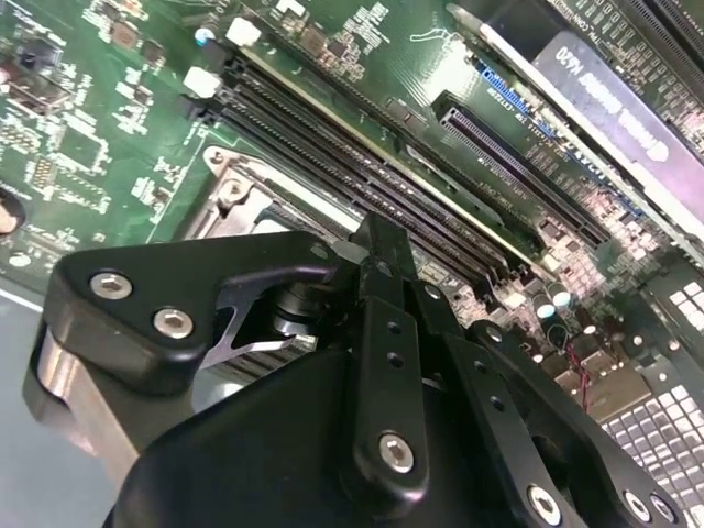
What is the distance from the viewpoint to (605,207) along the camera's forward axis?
182 mm

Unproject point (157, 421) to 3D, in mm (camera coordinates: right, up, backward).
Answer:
(-29, -24, -66)

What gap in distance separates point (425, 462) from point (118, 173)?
0.171 metres

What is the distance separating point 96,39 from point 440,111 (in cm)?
12.3

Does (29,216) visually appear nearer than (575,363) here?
Yes

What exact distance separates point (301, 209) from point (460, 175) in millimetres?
66

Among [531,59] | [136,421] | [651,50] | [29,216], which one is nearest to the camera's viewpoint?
[136,421]

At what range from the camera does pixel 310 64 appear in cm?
15.0

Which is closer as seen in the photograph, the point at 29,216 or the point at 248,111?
the point at 248,111

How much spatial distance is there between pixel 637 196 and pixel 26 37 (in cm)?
19.5

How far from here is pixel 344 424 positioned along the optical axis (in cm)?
6.9

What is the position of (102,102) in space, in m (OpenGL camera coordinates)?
(-0.093, 0.060, -0.162)

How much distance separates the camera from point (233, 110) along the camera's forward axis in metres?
0.157

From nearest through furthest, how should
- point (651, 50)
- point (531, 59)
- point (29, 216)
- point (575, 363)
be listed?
point (531, 59) → point (651, 50) → point (29, 216) → point (575, 363)

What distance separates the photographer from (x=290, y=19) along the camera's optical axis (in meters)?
0.144

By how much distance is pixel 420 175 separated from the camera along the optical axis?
17.0 centimetres

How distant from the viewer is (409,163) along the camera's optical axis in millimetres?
168

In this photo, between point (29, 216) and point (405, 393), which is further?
point (29, 216)

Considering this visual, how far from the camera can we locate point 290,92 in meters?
0.156

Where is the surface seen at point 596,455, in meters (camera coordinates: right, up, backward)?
(0.048, -0.038, -0.085)

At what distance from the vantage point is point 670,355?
0.649 feet

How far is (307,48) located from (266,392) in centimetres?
12.1

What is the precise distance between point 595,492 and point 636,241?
0.148 meters
